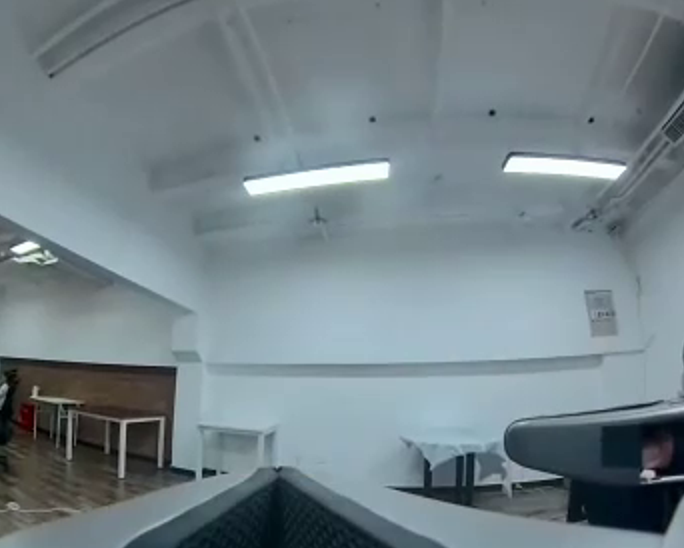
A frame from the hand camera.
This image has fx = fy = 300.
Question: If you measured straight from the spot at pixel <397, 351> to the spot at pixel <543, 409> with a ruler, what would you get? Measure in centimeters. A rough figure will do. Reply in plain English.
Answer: distance from the spot at pixel <397, 351> to the spot at pixel <543, 409> is roughly 207 centimeters

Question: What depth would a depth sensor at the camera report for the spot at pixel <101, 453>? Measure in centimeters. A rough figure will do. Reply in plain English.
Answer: In this image, the depth of the spot at pixel <101, 453> is roughly 338 centimeters.

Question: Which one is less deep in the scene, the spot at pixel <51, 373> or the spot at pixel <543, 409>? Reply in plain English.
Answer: Out of the spot at pixel <51, 373> and the spot at pixel <543, 409>, closest to the camera is the spot at pixel <543, 409>.

